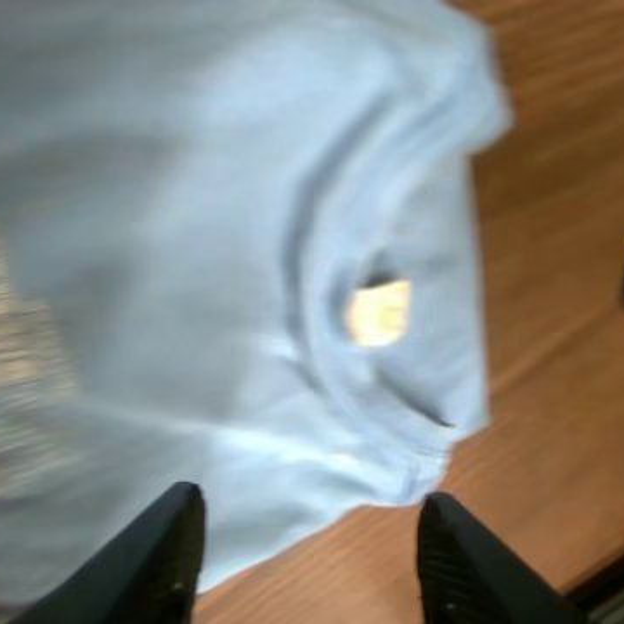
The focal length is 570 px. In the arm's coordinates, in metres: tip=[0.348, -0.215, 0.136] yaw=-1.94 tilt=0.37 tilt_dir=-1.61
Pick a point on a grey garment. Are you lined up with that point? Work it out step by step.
Grey garment: pixel (118, 181)
Spot straight below the gripper: (204, 311)
Offset right in the image ≈ -0.023 m
Offset up in the image ≈ 0.045 m
Image right, in the arm's axes = (cos(yaw), sin(yaw)) = (cos(-1.94), sin(-1.94)) = (-0.361, -0.933)
Image up, in the arm's axes = (-sin(yaw), cos(yaw)) = (0.933, -0.361)
Move = offset right · image right + offset up · image up = -0.023 · (-0.361, -0.933) + 0.045 · (0.933, -0.361) = (0.050, 0.005) m
Target = tip + move = (0.348, -0.215) + (0.050, 0.005) = (0.398, -0.210) m
Distance to move = √(0.050² + 0.005²) = 0.050 m
Lined up (within 0.02 m)? 0.050 ≥ 0.02, so no
